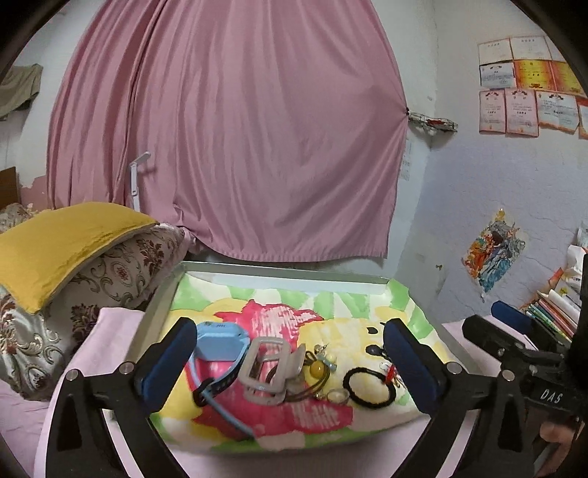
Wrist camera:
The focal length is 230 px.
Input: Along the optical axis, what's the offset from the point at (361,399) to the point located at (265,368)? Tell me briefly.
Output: That's about 2.9 centimeters.
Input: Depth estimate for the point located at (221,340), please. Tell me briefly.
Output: The point located at (221,340) sits about 17.5 centimeters away.
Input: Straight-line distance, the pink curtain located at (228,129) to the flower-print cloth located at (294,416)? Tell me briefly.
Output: The distance is about 122.5 centimeters.
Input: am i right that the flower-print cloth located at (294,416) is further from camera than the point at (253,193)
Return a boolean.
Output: false
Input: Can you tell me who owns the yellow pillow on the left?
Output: I can't tell who owns the yellow pillow from a photo.
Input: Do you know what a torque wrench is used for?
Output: A torque wrench is used to tighten bolts or nuts to a specific torque.
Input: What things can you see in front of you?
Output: I can see a colourful tray of small accessories, a pink curtain, a yellow pillow, patterned fabric, papers on the wall, a stack of books and black gripper fingers.
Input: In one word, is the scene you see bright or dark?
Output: Bright
